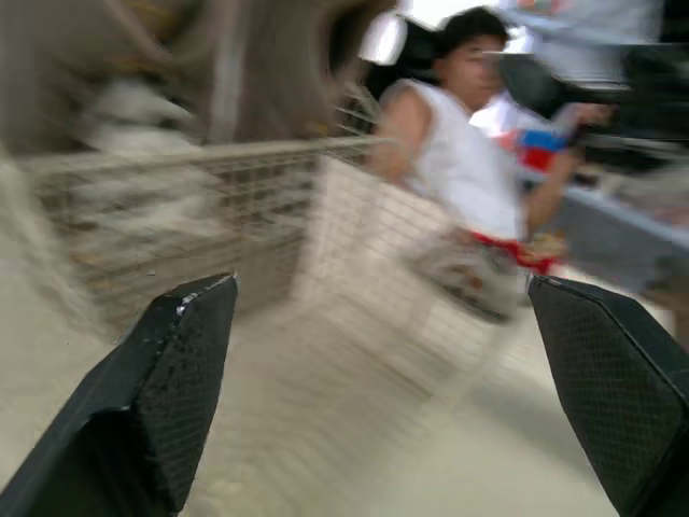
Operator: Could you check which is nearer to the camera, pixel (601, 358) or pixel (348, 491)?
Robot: pixel (601, 358)
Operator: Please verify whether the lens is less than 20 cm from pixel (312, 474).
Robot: no
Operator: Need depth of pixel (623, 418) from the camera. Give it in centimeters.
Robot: 7 cm
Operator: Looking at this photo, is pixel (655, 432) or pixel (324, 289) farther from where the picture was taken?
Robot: pixel (324, 289)
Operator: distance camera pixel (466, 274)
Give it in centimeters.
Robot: 48 cm
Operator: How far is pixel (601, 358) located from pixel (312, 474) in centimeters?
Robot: 24 cm
